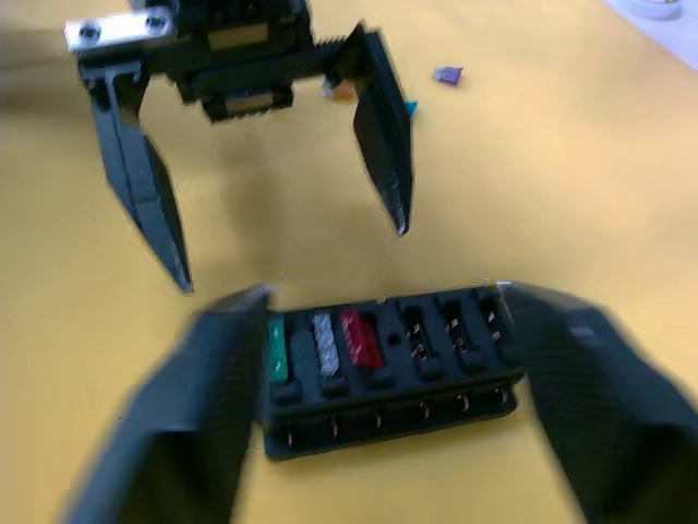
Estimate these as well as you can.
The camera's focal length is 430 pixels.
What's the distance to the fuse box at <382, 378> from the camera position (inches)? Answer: 5.2 inches or so.
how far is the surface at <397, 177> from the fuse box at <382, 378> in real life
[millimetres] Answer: Estimated: 71 millimetres.
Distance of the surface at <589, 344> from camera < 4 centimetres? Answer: No
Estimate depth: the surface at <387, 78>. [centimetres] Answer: Looks like 15.9 centimetres.
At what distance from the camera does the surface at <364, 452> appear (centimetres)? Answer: Roughly 15.1 centimetres.
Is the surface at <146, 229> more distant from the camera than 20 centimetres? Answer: No
